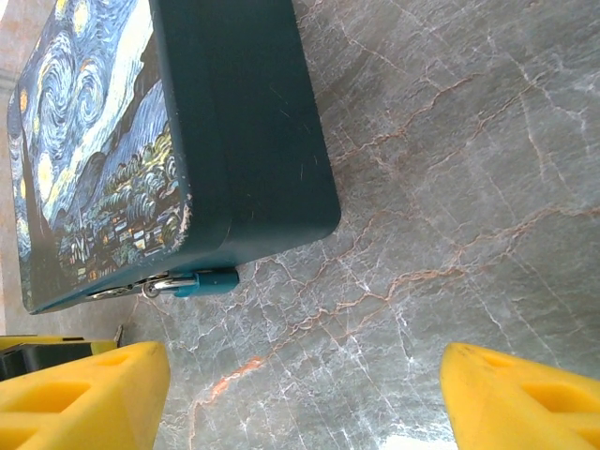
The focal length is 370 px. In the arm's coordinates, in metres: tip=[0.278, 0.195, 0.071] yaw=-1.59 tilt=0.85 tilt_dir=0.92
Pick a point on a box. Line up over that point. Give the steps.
Box: at (235, 123)
Going straight down, the gripper lands at: (408, 317)
Gap right in the image ≈ -0.032 m
Gap up in the image ≈ 0.067 m
Image right, in the arm's axes = (cos(yaw), sin(yaw)) = (cos(-1.59), sin(-1.59)) = (-0.019, -1.000)
Image up, in the arm's axes = (-sin(yaw), cos(yaw)) = (1.000, -0.019)
Move = gap right × image right + gap up × image up = -0.032 × (-0.019, -1.000) + 0.067 × (1.000, -0.019) = (0.068, 0.031) m
Target = tip + move = (0.278, 0.195) + (0.068, 0.031) = (0.346, 0.226) m
Distance to move = √(0.068² + 0.031²) = 0.075 m
Lined up to begin with (within 0.02 m)? 0.075 ≥ 0.02, so no
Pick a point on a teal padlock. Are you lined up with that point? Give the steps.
Teal padlock: at (207, 279)
Going straight down, the gripper lands at: (408, 317)
Gap right in the image ≈ -0.095 m
Gap up in the image ≈ 0.007 m
Image right, in the arm's axes = (cos(yaw), sin(yaw)) = (cos(-1.59), sin(-1.59)) = (-0.019, -1.000)
Image up, in the arm's axes = (-sin(yaw), cos(yaw)) = (1.000, -0.019)
Move = gap right × image right + gap up × image up = -0.095 × (-0.019, -1.000) + 0.007 × (1.000, -0.019) = (0.009, 0.095) m
Target = tip + move = (0.278, 0.195) + (0.009, 0.095) = (0.287, 0.290) m
Distance to move = √(0.009² + 0.095²) = 0.095 m
Lined up (within 0.02 m)? 0.095 ≥ 0.02, so no
